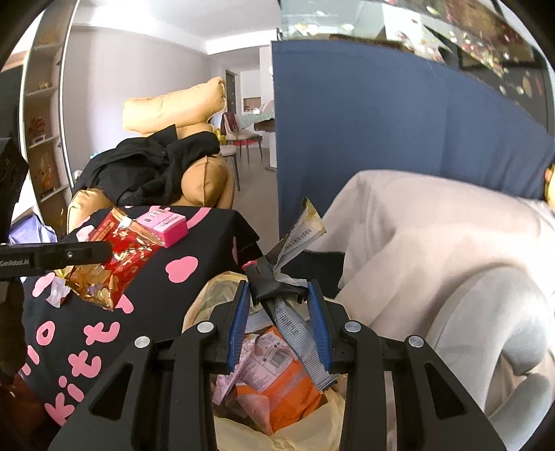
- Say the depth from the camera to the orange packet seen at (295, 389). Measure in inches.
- 8.2 in
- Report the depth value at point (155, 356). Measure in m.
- 0.061 m
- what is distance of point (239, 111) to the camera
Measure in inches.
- 211.6 in
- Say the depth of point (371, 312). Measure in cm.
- 22.3 cm
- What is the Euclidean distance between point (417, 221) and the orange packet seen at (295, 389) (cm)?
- 23.3 cm
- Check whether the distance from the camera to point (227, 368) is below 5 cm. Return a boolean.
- false
